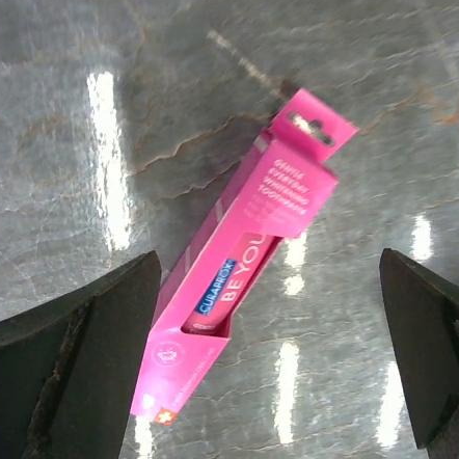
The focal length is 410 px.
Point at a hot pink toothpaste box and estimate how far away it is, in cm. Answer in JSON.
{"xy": [280, 186], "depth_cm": 18.1}
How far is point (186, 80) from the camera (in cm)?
18.8
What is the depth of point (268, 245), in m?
0.210
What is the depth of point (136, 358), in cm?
12.3
